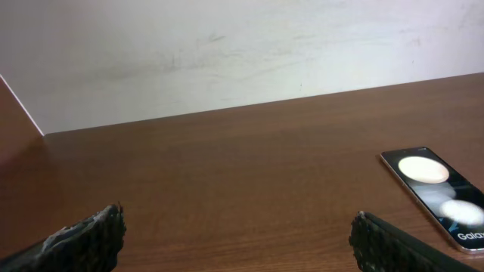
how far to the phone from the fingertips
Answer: 0.311 m
